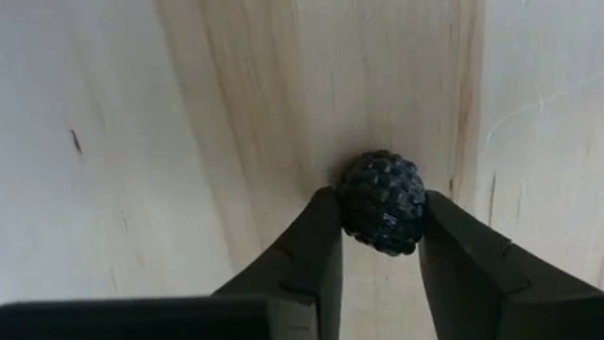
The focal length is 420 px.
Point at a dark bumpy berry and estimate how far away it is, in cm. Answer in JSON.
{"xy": [383, 202], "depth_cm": 9.4}
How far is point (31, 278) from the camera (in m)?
0.111
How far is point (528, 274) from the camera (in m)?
0.063
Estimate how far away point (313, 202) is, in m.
0.098
